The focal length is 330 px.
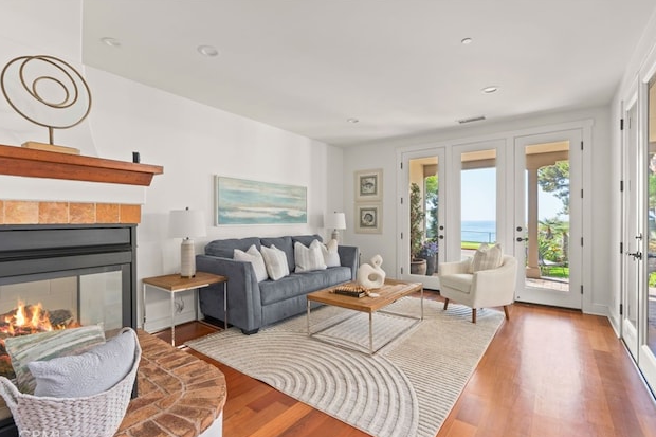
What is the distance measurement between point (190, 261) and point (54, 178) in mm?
2145

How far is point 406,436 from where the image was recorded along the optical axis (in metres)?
1.72

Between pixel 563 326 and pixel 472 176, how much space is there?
2.25 m

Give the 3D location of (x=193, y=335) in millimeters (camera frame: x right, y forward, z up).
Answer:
(-1331, 3224, -1158)

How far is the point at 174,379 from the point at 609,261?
15.3 feet

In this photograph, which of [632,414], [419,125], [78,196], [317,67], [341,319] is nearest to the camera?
[78,196]

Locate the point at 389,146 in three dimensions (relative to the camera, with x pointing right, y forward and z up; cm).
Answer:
(106, 564, 123)

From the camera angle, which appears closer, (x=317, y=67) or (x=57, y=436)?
(x=57, y=436)

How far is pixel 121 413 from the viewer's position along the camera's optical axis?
3.79 feet

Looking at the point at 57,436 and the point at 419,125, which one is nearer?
the point at 57,436

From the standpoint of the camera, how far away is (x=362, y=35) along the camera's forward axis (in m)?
2.40

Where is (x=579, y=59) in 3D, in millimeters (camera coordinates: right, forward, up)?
(2123, 2796, 1342)

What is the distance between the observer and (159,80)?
3175 millimetres

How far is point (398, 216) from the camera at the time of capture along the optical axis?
556 centimetres

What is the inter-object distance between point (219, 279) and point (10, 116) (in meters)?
2.19

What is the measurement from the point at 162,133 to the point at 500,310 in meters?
4.44

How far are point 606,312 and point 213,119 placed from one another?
5.21 metres

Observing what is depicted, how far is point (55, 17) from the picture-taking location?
1.63 metres

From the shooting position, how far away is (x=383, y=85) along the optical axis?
331 centimetres

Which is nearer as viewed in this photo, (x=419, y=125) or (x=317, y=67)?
(x=317, y=67)

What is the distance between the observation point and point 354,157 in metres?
6.09

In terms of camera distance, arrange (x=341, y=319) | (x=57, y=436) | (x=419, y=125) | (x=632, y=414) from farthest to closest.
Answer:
(x=419, y=125)
(x=341, y=319)
(x=632, y=414)
(x=57, y=436)

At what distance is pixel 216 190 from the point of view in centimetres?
398
